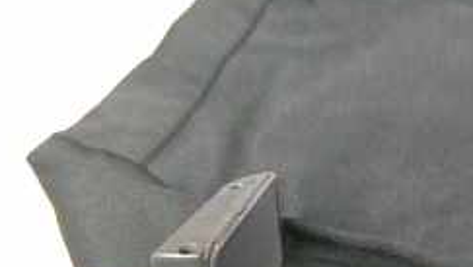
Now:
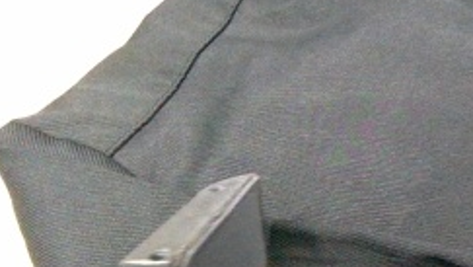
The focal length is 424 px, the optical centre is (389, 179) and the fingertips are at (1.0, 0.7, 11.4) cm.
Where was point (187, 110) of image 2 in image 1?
[214, 118]
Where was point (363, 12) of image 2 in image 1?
[385, 22]
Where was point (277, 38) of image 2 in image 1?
[301, 46]
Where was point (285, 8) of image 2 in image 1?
[308, 16]
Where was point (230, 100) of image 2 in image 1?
[255, 108]
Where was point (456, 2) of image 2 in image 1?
out of view
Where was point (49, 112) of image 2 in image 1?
[85, 123]
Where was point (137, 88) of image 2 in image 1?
[166, 97]
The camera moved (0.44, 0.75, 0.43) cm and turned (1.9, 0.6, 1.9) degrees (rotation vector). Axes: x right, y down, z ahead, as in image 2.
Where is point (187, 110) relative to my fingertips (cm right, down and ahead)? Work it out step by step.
Match in image 1: (214, 118)
Lens distortion: small
With the camera's turn undone = (214, 118) rotated by (-1.9, -0.6, -1.9) degrees = (208, 138)
Disparity in y = 138 - 110 = 28 px
Pixels from centre = 138 - 179 = -41 px
Depth = (focal length * move down - pixels from centre * move ahead) / disparity = (424 * 0.75 - (-41) * 0.43) / 28 = (318 - (-17.63)) / 28 = 335.63 / 28 = 12.0 cm
Right of the camera = (x - centre x) * depth / focal length = (187 - 389) * 12.0 / 424 = -5.7 cm
Down from the camera = (y - centre y) * depth / focal length = (110 - 179) * 12.0 / 424 = -2.0 cm
From the fingertips = (right, down, depth) - fingertips = (-5.7, -2.0, 12.0) - (1.0, 0.7, 11.4) = (-6.7, -2.7, 0.6) cm
Between the fingers? no
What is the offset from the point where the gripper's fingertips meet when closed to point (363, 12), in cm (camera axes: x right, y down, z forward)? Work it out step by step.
Match in image 1: (385, 22)
Lens distortion: small
With the camera's turn undone = (385, 22) rotated by (-1.9, -0.6, -1.9) degrees = (376, 38)
Disparity in y = 38 - 12 = 26 px
Pixels from centre = 38 - 179 = -141 px
Depth = (focal length * move down - pixels from centre * move ahead) / disparity = (424 * 0.75 - (-141) * 0.43) / 26 = (318 - (-60.63)) / 26 = 378.63 / 26 = 14.6 cm
Right of the camera = (x - centre x) * depth / focal length = (363 - 389) * 14.6 / 424 = -0.9 cm
Down from the camera = (y - centre y) * depth / focal length = (12 - 179) * 14.6 / 424 = -5.8 cm
From the fingertips = (right, down, depth) - fingertips = (-0.9, -5.8, 14.6) - (1.0, 0.7, 11.4) = (-1.9, -6.5, 3.2) cm
Between the fingers? no
